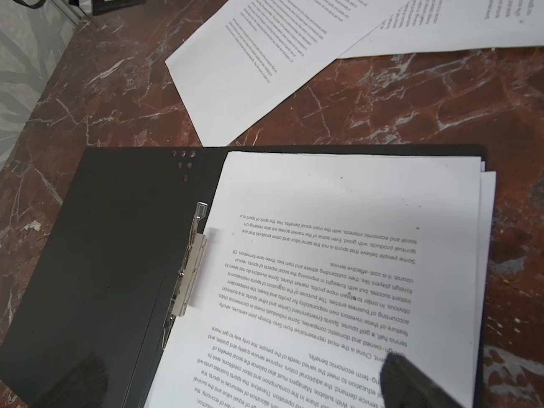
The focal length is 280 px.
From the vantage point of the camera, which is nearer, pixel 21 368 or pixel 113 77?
pixel 21 368

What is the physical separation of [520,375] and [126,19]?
0.70 metres

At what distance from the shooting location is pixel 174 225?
11.72 inches

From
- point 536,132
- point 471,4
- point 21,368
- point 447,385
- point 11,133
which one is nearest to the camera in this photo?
point 447,385

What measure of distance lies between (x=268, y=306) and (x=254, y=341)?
0.03 m

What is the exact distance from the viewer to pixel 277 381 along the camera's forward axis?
0.21 metres

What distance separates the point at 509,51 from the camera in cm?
24.4

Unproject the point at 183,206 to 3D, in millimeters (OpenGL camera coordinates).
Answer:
(-99, -2, -303)

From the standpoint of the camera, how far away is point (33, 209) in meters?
0.42

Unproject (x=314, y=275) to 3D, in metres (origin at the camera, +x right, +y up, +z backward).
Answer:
(0.031, -0.052, -0.226)

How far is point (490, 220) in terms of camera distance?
20.0 centimetres

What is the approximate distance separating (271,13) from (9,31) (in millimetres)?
626

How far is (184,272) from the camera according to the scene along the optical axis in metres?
0.27

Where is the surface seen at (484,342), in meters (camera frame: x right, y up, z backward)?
(0.124, -0.077, -0.183)

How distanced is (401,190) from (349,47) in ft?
0.52

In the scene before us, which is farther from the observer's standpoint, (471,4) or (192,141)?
(192,141)

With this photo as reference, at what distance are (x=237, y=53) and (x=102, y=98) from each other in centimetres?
26.5

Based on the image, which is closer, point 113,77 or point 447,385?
point 447,385

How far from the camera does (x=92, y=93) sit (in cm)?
47.7

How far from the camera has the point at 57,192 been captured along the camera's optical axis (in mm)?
409

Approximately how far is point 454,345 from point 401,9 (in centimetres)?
28.1

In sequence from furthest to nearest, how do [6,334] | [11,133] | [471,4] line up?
[11,133] > [6,334] > [471,4]

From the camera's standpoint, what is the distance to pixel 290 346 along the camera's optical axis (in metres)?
0.21
